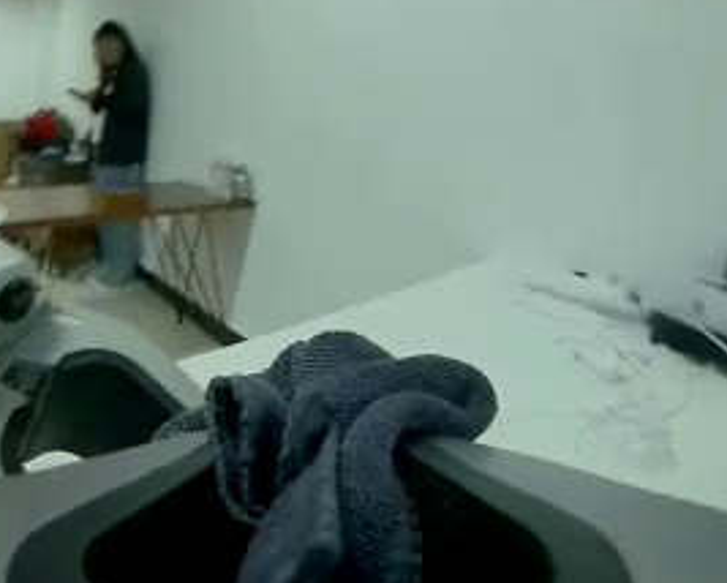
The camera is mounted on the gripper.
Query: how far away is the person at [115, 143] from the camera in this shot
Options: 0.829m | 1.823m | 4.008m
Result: 1.823m
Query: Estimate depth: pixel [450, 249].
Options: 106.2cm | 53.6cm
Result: 106.2cm
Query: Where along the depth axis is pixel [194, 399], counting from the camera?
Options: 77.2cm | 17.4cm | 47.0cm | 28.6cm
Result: 17.4cm
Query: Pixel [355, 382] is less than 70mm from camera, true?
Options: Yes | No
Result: No
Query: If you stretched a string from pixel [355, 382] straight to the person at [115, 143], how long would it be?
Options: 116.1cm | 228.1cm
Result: 228.1cm
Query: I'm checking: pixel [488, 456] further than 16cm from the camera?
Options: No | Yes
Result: No
